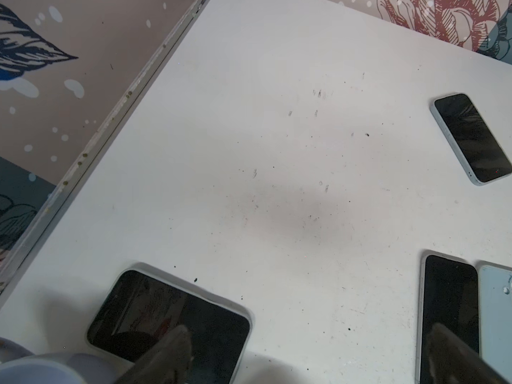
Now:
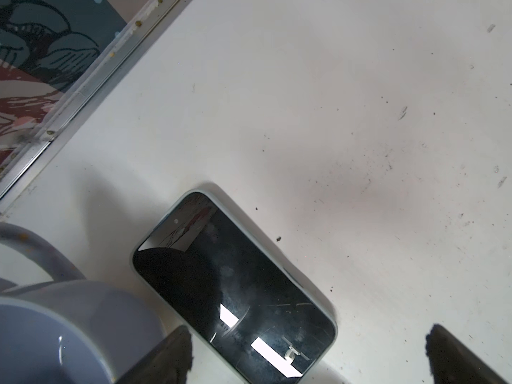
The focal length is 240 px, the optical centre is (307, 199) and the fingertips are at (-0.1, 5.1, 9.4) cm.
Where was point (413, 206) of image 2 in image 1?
[278, 223]
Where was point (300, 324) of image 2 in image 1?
[224, 330]
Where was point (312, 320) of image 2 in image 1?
[231, 323]
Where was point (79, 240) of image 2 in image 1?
[39, 343]
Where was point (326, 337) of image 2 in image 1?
[245, 330]
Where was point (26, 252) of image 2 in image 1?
[2, 357]
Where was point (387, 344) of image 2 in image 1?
[291, 317]
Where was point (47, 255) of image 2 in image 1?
[19, 354]
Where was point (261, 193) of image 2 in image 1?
[176, 255]
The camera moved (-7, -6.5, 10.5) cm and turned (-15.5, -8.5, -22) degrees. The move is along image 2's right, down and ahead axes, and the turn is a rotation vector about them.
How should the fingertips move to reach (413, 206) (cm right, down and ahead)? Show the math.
Match in image 1: (278, 223)
Lens distortion: small
Corrected for the turn = (278, 223) rotated by (15.5, 8.5, 22) degrees = (319, 153)
Parallax in x = 319 - 413 = -94 px
Pixels from centre = 319 - 307 = 12 px
Depth = (focal length · move right - pixels from centre · move ahead) / parallax = (240 · (-7) - 12 · 10.5) / (-94) = (-1680 - 126) / (-94) = -1806 / (-94) = 19.2 cm
Right of the camera = (x - centre x) · depth / focal length = (413 - 307) · 19.2 / 240 = 8.5 cm
Down from the camera = (y - centre y) · depth / focal length = (206 - 199) · 19.2 / 240 = 0.6 cm
Offset = (right, down, depth) - fingertips = (8.5, 0.6, 19.2) - (-0.1, 5.1, 9.4) = (8.6, -4.5, 9.8) cm
Between the fingers? no
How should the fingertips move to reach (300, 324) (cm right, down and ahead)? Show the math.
Match in image 1: (224, 330)
Lens distortion: small
Corrected for the turn = (224, 330) rotated by (15.5, 8.5, 22) degrees = (241, 224)
Parallax in y = 224 - 324 = -100 px
Pixels from centre = 224 - 199 = 25 px
Depth = (focal length · move down - pixels from centre · move ahead) / parallax = (240 · (-6.5) - 25 · 10.5) / (-100) = (-1560 - 262.5) / (-100) = -1822.5 / (-100) = 18.2 cm
Right of the camera ≈ -0.5 cm
Down from the camera ≈ 8.9 cm
Offset = (right, down, depth) - fingertips = (-0.5, 8.9, 18.2) - (-0.1, 5.1, 9.4) = (-0.4, 3.8, 8.8) cm
Between the fingers? no
